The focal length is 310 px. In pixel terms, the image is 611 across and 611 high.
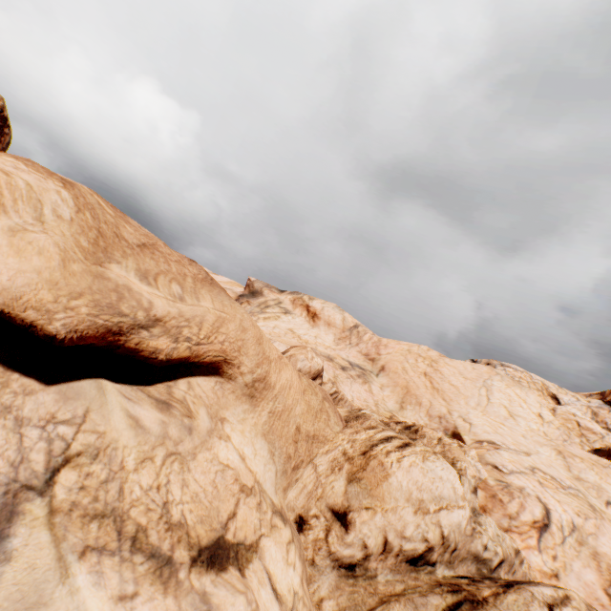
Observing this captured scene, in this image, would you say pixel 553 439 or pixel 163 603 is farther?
pixel 553 439

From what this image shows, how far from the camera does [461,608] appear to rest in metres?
6.62

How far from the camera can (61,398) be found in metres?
5.78

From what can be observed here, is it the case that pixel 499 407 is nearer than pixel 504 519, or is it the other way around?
pixel 504 519

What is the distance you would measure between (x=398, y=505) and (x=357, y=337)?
23.5 m

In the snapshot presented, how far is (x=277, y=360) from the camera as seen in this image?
9789mm

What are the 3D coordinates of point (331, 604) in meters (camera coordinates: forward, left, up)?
(7.37, -0.63, -7.22)

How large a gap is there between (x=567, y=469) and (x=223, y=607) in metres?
20.2

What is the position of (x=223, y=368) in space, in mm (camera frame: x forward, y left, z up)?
(8352, 2231, -1736)

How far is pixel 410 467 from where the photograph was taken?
9031 millimetres

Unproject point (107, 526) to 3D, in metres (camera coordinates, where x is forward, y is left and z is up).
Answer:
(4.86, 3.15, -3.51)

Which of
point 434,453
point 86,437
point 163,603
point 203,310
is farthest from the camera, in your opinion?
point 434,453

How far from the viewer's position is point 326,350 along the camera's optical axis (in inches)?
1057

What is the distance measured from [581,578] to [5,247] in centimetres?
2116

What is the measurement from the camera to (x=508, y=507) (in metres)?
13.8

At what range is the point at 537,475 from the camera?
50.4 feet

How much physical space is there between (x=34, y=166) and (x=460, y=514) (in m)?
13.4

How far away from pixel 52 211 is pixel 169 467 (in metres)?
5.52

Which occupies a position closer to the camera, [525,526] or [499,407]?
[525,526]

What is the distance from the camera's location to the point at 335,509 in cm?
887

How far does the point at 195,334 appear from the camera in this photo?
23.9 ft

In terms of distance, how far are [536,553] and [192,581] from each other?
1542 centimetres

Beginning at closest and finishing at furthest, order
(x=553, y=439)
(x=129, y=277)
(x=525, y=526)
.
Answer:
(x=129, y=277) < (x=525, y=526) < (x=553, y=439)
